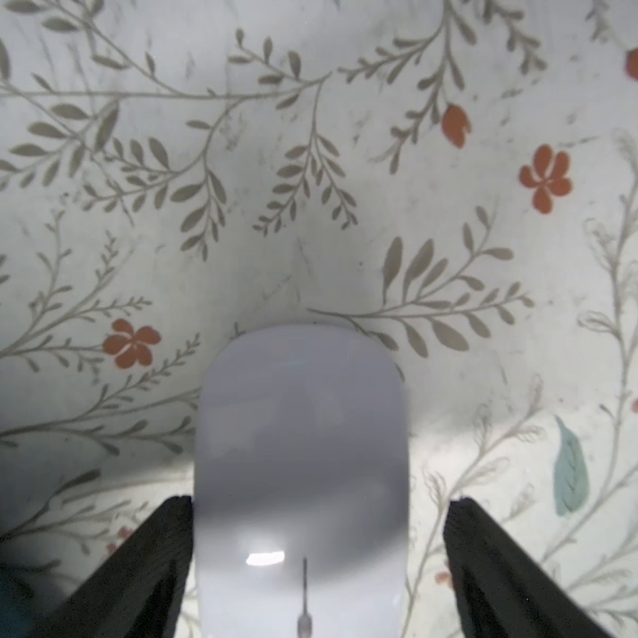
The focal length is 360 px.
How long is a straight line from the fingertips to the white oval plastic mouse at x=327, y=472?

Roughly 1.5cm

